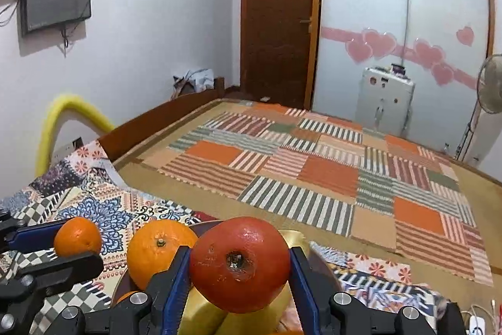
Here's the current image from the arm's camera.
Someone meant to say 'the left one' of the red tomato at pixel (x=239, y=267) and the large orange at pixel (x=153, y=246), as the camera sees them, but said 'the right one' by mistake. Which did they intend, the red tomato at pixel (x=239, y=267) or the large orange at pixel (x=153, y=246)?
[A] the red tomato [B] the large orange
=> B
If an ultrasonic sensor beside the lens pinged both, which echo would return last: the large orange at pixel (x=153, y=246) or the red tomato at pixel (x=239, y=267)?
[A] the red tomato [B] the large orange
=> B
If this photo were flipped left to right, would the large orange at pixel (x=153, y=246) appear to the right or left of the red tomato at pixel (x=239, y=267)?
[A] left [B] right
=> B
